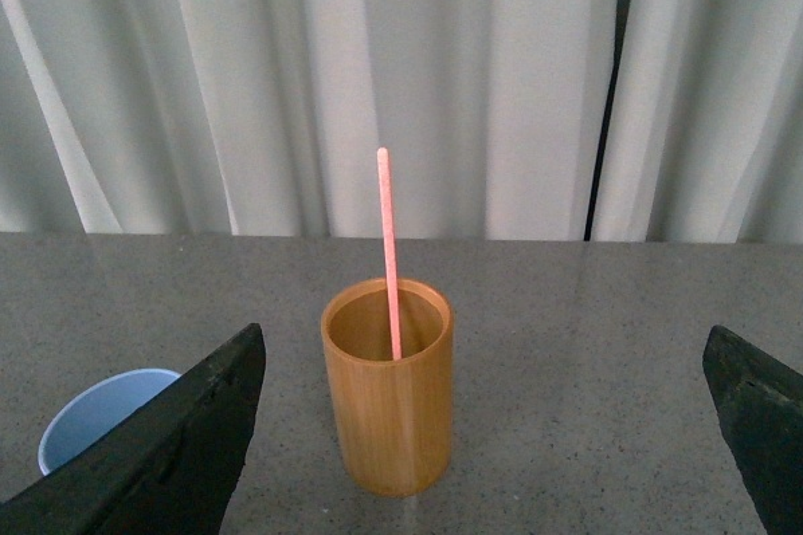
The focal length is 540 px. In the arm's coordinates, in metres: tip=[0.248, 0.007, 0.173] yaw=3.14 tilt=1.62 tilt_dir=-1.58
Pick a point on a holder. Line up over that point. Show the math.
Holder: pixel (390, 416)
Where the gripper would land: below the picture
Gap right in the picture ~ -0.036 m
Gap up in the picture ~ 0.151 m
Picture right, in the arm's axes = (cos(yaw), sin(yaw)) = (cos(3.14), sin(3.14)) = (-1.000, 0.002)
Picture up, in the arm's axes = (-sin(yaw), cos(yaw)) = (-0.002, -1.000)
Move = gap right * picture right + gap up * picture up = -0.036 * (-1.000, 0.002) + 0.151 * (-0.002, -1.000) = (0.036, -0.151) m
Goal = tip + move = (0.248, 0.007) + (0.036, -0.151) = (0.284, -0.144) m
Distance to move = sqrt(0.036**2 + (-0.151)**2) = 0.155 m
Lined up to begin with (within 0.02 m)? 0.155 >= 0.02, so no
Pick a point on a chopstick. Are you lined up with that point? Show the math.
Chopstick: pixel (387, 247)
Where the gripper would land: below the picture
Gap right in the picture ~ -0.038 m
Gap up in the picture ~ 0.227 m
Picture right, in the arm's axes = (cos(yaw), sin(yaw)) = (cos(3.14), sin(3.14)) = (-1.000, 0.002)
Picture up, in the arm's axes = (-sin(yaw), cos(yaw)) = (-0.002, -1.000)
Move = gap right * picture right + gap up * picture up = -0.038 * (-1.000, 0.002) + 0.227 * (-0.002, -1.000) = (0.038, -0.227) m
Goal = tip + move = (0.248, 0.007) + (0.038, -0.227) = (0.286, -0.220) m
Distance to move = sqrt(0.038**2 + (-0.227)**2) = 0.230 m
Lined up (within 0.02 m)? 0.230 >= 0.02, so no
